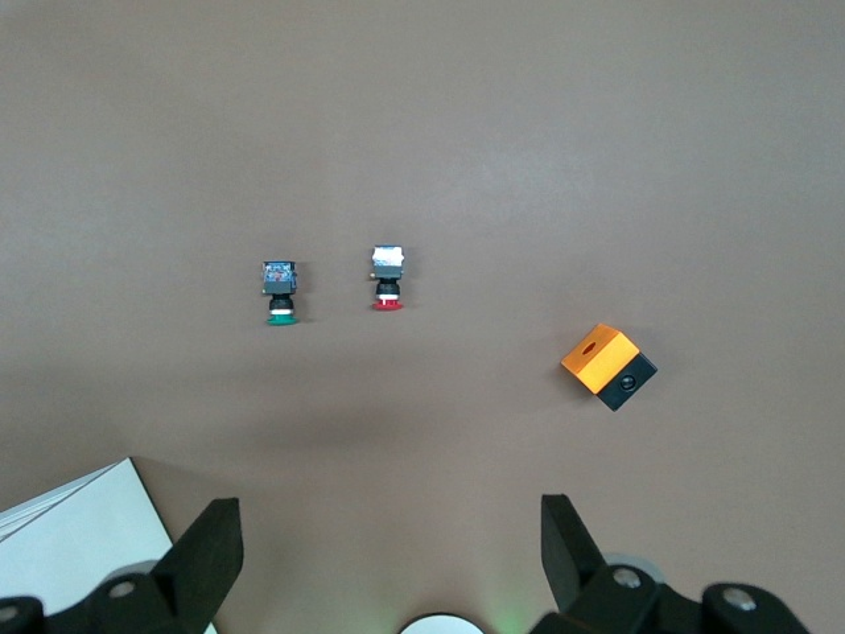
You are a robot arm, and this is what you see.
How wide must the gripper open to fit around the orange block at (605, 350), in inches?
roughly 2.8 in
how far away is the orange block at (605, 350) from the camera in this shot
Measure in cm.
roughly 58.3 cm
